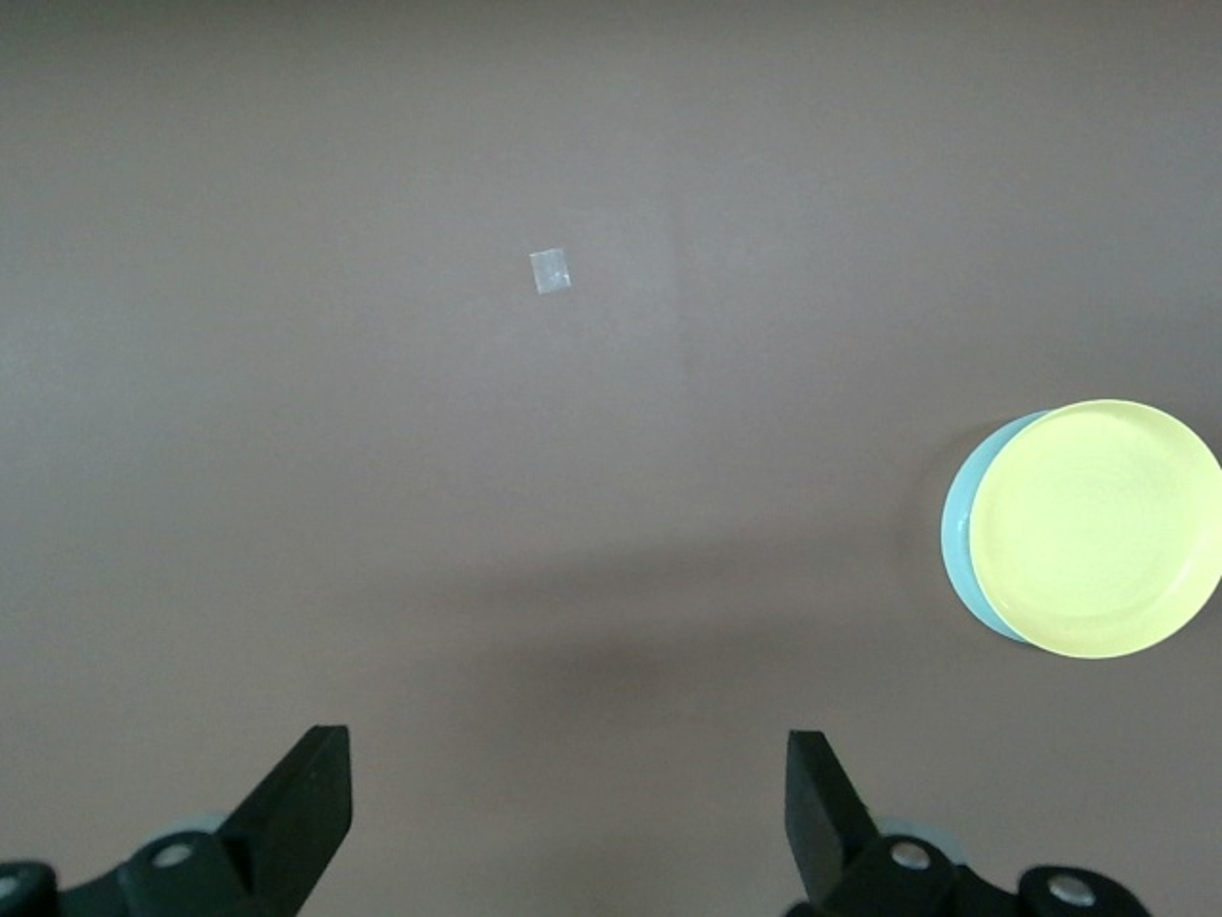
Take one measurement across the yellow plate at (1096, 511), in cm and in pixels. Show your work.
Real span: about 18.0 cm
Edge pixels: (1095, 402), (1095, 656)
Apparent span = 656 - 402 = 254 px
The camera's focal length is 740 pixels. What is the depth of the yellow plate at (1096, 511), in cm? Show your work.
Depth = focal length * real span / apparent span = 740 * 18.0 / 254 = 52.4 cm
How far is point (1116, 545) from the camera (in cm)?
53.1
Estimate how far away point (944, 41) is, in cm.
50.9
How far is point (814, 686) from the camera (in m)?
0.561
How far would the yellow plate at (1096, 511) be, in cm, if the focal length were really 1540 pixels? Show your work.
Depth = focal length * real span / apparent span = 1540 * 18.0 / 254 = 109.1 cm
